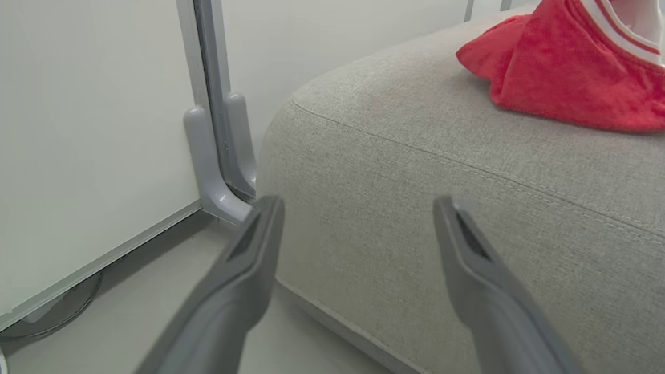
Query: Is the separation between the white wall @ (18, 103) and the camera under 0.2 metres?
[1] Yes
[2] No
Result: [2] No
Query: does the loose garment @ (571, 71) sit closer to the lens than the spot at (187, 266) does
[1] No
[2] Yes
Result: [2] Yes
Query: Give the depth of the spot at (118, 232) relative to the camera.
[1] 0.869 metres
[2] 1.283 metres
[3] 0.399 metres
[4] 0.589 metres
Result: [4] 0.589 metres
